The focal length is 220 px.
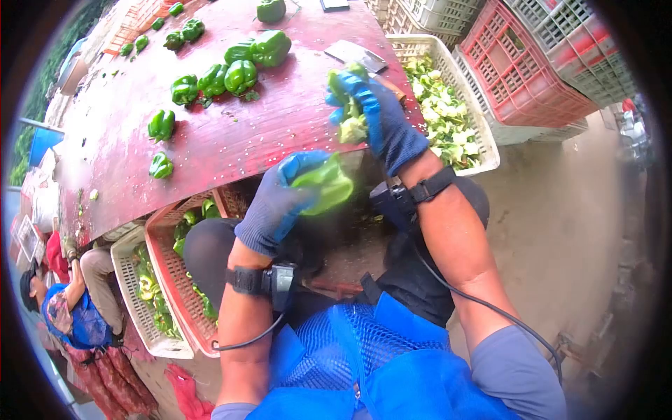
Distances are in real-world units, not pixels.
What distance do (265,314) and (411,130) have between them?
0.320 metres

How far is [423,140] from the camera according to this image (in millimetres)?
247

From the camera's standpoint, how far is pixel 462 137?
20.73 inches

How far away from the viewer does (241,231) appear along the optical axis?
0.259 metres

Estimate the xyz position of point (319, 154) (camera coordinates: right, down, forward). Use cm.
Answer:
(-1.9, -8.5, 29.5)

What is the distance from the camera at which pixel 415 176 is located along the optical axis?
261mm

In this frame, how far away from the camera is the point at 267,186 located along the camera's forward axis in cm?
26.4

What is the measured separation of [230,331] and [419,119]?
21.11 inches

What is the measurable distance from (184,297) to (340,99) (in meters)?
0.755

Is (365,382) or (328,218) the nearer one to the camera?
(365,382)

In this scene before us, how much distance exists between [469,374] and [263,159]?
517 mm

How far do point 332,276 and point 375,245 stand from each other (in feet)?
0.643

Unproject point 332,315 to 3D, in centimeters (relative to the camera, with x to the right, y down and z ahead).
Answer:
(0.0, 15.2, 30.1)

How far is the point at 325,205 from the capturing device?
302mm

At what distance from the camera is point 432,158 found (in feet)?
0.834

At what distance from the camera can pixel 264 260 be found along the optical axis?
27.5cm

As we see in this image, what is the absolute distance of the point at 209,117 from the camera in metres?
0.449

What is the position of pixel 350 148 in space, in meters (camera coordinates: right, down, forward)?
(0.035, -0.132, 0.417)

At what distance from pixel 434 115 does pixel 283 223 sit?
1.723 feet
